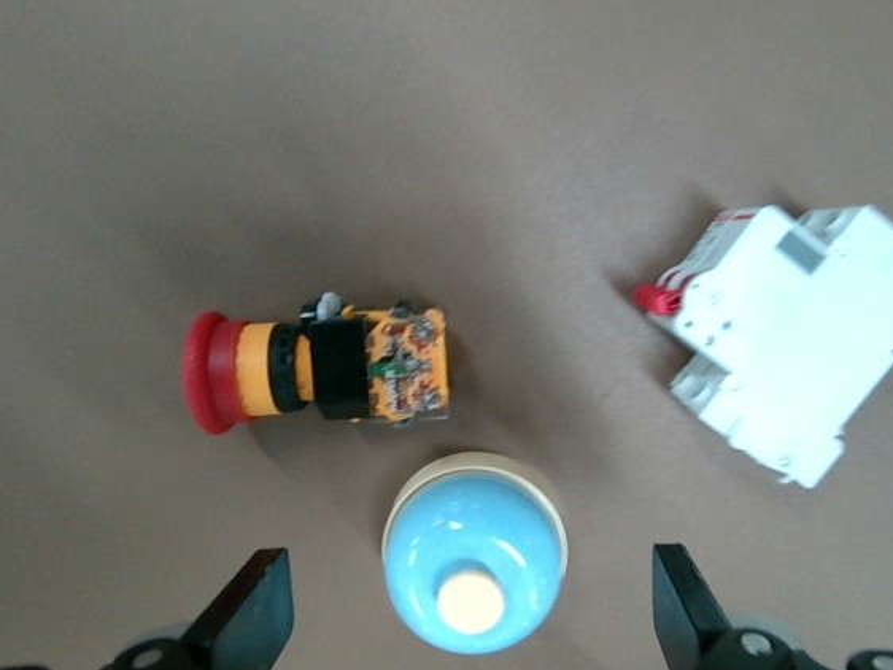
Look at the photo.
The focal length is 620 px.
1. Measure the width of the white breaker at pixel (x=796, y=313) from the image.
6.7 centimetres.
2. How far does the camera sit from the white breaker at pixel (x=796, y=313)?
17.7 centimetres.
